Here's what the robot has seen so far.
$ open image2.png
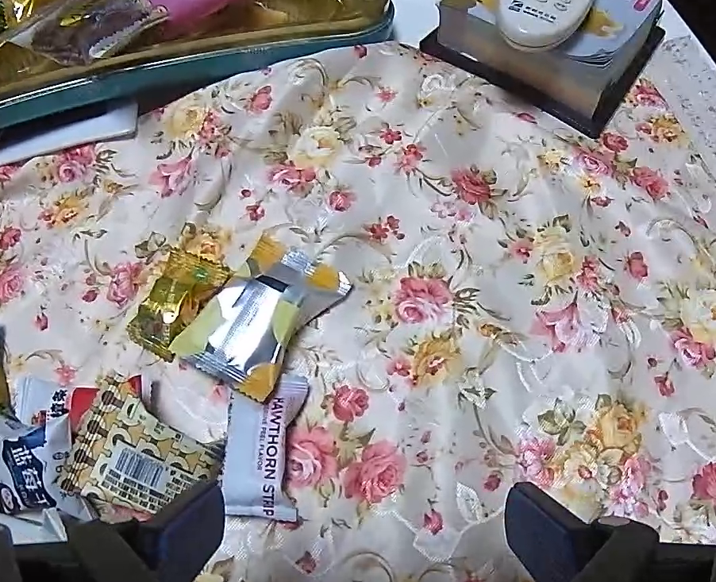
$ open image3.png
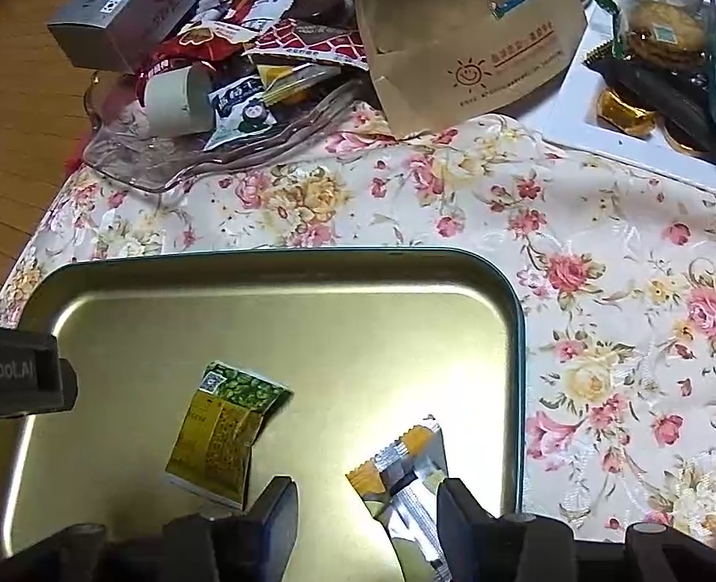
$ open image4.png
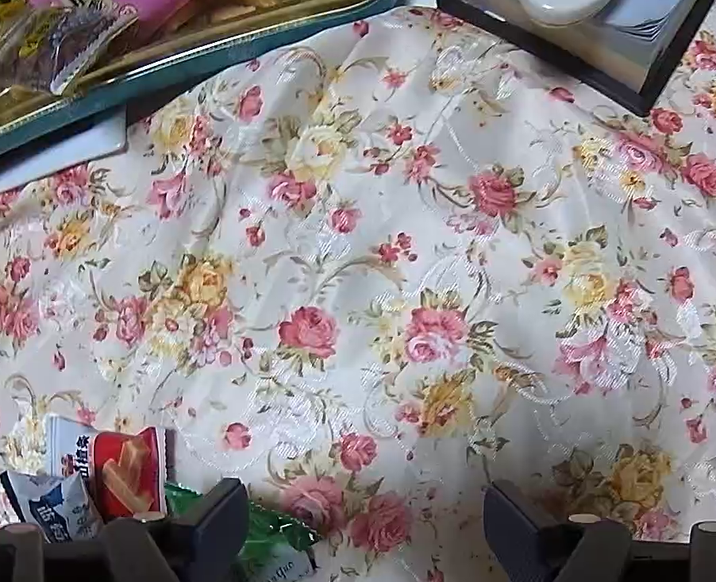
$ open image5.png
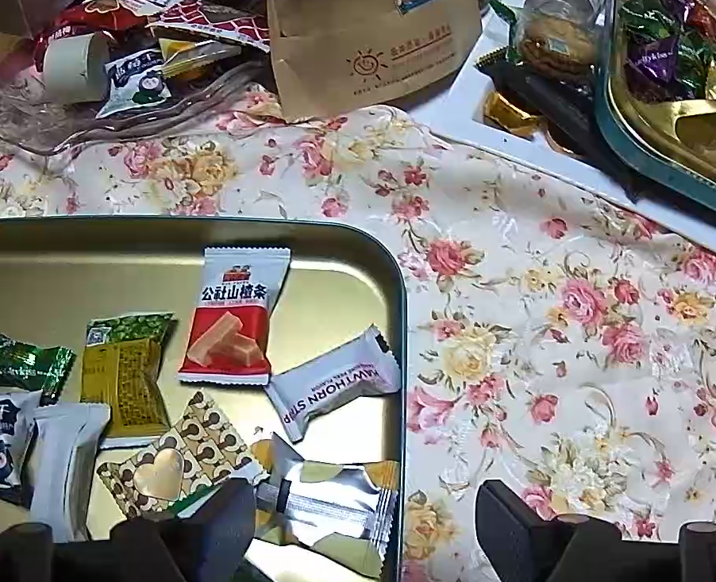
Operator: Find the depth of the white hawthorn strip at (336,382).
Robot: Close to 272 millimetres.
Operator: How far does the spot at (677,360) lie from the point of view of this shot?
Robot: Roughly 293 millimetres.
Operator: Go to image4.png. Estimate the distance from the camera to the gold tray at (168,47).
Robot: The depth is 270 millimetres.
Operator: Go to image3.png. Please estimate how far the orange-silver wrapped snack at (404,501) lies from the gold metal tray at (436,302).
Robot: About 104 millimetres apart.
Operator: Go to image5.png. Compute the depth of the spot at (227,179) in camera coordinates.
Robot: Looks like 331 millimetres.
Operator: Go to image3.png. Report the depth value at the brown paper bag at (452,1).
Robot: About 299 millimetres.
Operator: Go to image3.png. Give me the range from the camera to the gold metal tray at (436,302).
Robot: I'd say 305 millimetres.
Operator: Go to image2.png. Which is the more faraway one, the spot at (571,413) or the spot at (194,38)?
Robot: The spot at (194,38).
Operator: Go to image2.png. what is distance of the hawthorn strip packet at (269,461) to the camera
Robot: 229 millimetres.
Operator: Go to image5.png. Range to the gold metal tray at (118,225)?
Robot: It's 304 millimetres away.
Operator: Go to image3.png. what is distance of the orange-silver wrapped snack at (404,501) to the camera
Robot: 251 millimetres, roughly.
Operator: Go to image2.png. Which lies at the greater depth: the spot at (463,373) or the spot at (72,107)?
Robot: It's the spot at (72,107).
